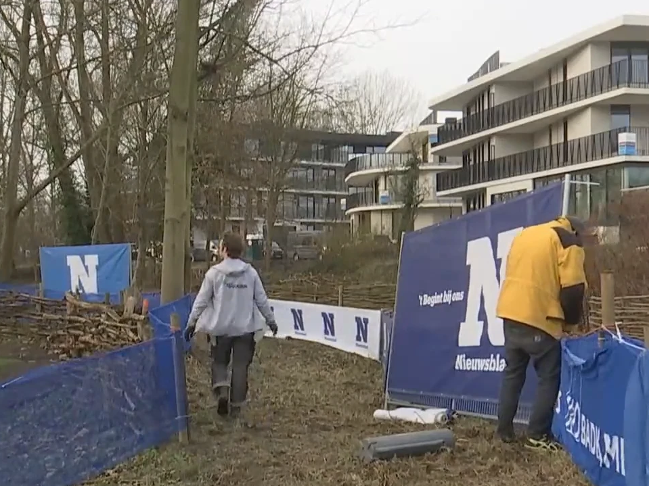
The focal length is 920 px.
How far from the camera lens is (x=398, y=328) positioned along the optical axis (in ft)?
29.0

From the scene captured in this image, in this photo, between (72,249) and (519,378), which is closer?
(519,378)

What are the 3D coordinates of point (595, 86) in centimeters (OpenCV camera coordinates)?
(1197, -691, 4227)

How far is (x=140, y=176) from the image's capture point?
28475mm

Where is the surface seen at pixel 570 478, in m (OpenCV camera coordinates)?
(1.50, 1.44, 5.67)

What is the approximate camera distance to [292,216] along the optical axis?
262 ft

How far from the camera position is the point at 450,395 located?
316 inches

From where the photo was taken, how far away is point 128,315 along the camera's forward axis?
13340 mm

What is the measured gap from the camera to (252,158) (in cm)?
3892

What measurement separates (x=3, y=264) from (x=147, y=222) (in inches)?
243

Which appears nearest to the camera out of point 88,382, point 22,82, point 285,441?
point 88,382

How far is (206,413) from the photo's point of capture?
8429 millimetres

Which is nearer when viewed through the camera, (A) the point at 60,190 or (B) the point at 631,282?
(B) the point at 631,282

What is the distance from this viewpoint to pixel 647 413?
14.3 feet

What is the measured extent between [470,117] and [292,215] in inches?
1055

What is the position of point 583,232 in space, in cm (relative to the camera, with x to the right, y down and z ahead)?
(176, -6, 642)

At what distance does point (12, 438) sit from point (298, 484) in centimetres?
186

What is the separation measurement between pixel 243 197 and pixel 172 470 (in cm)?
3559

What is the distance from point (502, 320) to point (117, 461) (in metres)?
3.05

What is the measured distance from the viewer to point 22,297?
20.8 metres

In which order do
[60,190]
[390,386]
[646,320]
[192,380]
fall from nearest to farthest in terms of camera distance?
1. [390,386]
2. [192,380]
3. [646,320]
4. [60,190]

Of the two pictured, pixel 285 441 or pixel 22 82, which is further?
pixel 22 82

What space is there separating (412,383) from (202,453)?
2.35 m
